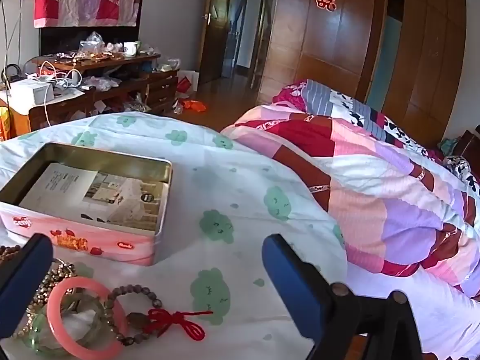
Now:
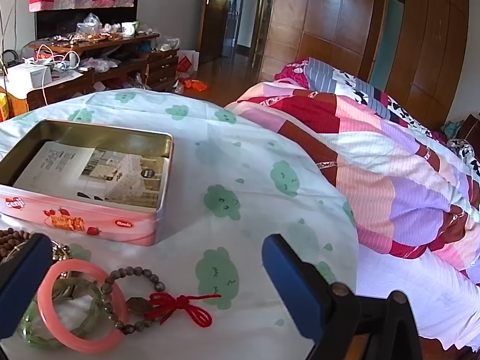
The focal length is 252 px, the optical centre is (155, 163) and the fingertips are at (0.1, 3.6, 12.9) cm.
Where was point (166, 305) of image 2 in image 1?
[162, 320]
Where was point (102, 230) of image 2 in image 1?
[104, 251]
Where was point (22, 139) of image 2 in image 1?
[29, 160]
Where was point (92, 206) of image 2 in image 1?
[95, 228]
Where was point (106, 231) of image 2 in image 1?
[108, 251]
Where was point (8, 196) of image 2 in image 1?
[16, 215]
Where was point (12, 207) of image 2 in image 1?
[20, 225]
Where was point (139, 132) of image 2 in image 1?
[140, 158]
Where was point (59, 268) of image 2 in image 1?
[65, 285]
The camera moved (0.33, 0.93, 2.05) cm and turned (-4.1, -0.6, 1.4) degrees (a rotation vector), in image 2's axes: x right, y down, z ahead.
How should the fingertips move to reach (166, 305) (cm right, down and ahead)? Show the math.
Same point in image 1: (162, 320)
Lens distortion: too large to triangulate
Depth ≈ 18.0 cm
Right of the camera ≈ 0.9 cm
Down from the camera ≈ 11.5 cm
From the fingertips = (right, down, depth) - fingertips = (0.9, 11.5, 18.0) - (0.1, 3.6, 12.9) = (0.8, 7.9, 5.1) cm
Between the fingers? no
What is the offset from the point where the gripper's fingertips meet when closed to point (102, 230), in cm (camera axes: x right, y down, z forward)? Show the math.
Same point in image 1: (104, 251)
Lens distortion: small
With the camera's turn undone = (104, 251) rotated by (4.1, 0.6, -1.4) degrees = (110, 232)
Parallax in x = 110 - 102 = 8 px, too small to triangulate
Depth ≈ 23.5 cm
Right of the camera ≈ -5.2 cm
Down from the camera ≈ 6.5 cm
From the fingertips = (right, down, depth) - fingertips = (-5.2, 6.5, 23.5) - (0.1, 3.6, 12.9) = (-5.3, 2.9, 10.6) cm
Between the fingers? no
